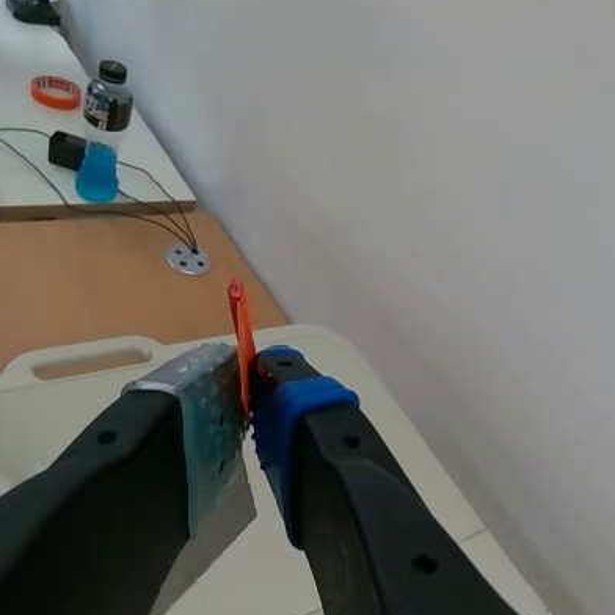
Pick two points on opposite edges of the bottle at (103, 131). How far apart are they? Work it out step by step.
Real size: about 22.3 cm
Endpoints: (94, 201), (114, 61)
Size in pixels = sqrt((114 - 94)^2 + (201 - 61)^2) = 141 px
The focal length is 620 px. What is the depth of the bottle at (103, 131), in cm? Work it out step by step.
Depth = focal length * real size / size in pixels = 620 * 22.3 / 141 = 98.1 cm
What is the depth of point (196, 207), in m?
1.131
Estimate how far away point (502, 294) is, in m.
0.666
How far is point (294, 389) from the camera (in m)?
0.105
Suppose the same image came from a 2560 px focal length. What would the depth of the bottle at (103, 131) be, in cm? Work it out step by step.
Depth = focal length * real size / size in pixels = 2560 * 22.3 / 141 = 404.9 cm
